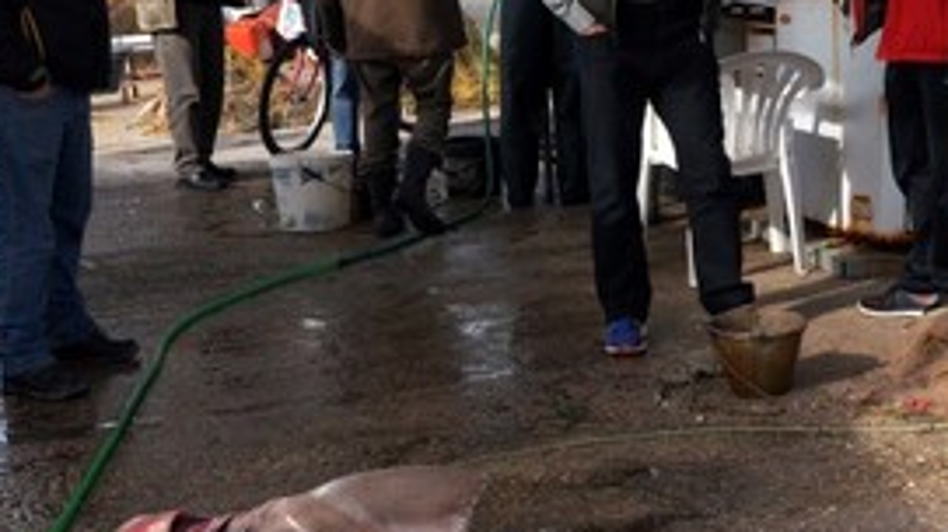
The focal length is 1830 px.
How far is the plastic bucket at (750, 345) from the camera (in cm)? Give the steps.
Endpoints: (705, 326), (808, 326)
Actual size ≈ 33.2 cm
Apparent size = 808 - 705 = 103 px
Distance from the camera = focal length · actual size / apparent size = 1830 · 33.2 / 103 = 589.9 cm
